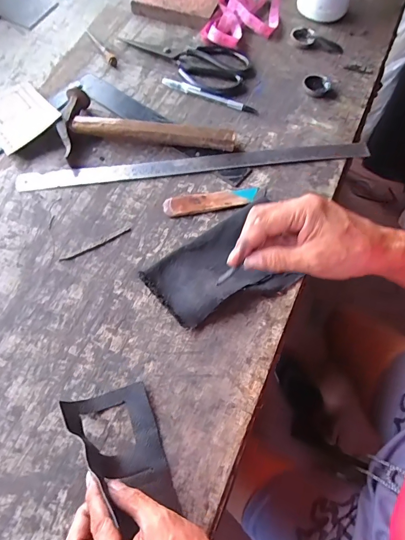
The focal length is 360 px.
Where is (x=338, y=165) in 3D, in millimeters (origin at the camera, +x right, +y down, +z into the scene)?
(190, -143, 510)

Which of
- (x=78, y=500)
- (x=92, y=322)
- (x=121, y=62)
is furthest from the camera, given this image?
(x=121, y=62)

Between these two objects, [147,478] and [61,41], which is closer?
[147,478]

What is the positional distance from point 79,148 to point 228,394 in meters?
0.380

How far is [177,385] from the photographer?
1.190 feet

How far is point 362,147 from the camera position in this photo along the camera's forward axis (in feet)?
1.716

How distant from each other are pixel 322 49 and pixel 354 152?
0.224m

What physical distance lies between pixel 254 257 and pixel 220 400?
0.496ft

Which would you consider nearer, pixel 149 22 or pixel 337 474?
pixel 149 22

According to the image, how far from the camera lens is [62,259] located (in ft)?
1.413

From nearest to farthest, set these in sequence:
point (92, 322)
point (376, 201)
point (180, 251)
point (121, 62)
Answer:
point (92, 322) < point (180, 251) < point (121, 62) < point (376, 201)

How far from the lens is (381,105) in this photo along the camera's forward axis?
4.858 feet

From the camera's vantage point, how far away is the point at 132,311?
0.402 m

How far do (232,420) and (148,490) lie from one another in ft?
0.333

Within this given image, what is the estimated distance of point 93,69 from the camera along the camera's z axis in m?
0.589

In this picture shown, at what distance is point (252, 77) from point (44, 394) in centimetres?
54.0

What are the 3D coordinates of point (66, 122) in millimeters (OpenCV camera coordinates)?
(-184, -197, 506)

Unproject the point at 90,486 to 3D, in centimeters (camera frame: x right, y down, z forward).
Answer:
(-9.1, 17.7, 27.7)

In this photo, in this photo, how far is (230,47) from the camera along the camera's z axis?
0.608 meters

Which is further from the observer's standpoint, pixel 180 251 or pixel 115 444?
pixel 180 251

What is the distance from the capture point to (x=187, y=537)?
0.251 metres

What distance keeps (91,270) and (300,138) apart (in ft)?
1.144

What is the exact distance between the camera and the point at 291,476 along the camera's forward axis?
0.486m
